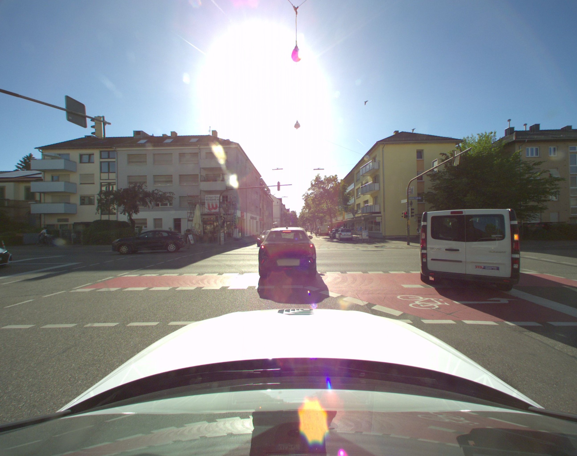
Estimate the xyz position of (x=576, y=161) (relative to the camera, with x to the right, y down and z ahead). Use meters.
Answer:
(35.61, -8.03, 27.05)

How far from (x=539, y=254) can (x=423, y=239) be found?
34.6 feet

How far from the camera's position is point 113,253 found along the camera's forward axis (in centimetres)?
1479

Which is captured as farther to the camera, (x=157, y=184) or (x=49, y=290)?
(x=157, y=184)

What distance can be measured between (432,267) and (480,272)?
35.5 inches

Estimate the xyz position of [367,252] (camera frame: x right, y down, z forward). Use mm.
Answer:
(4272, 1452, 12292)

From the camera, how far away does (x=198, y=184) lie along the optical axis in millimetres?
28157

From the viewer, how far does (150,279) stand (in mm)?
6652

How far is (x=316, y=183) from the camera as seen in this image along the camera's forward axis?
36.1 meters

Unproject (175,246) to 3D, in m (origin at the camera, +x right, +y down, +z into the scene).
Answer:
(-7.82, 1.33, 14.42)

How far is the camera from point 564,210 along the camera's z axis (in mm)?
26899

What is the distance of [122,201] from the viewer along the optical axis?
784 inches

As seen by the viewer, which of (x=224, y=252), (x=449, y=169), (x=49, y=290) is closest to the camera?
(x=49, y=290)

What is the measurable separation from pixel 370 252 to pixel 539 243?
16422 mm

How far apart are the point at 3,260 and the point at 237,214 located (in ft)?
64.2

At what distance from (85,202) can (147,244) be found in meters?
24.1

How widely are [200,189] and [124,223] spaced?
908cm

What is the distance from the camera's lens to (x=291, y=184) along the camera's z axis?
20.7 meters

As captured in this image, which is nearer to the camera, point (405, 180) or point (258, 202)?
point (405, 180)

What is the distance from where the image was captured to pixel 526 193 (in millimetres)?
18060

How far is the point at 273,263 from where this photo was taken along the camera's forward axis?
6434 millimetres

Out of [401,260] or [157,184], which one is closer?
[401,260]

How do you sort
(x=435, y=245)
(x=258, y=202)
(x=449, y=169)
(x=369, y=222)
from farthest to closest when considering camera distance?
(x=258, y=202) > (x=369, y=222) > (x=449, y=169) > (x=435, y=245)
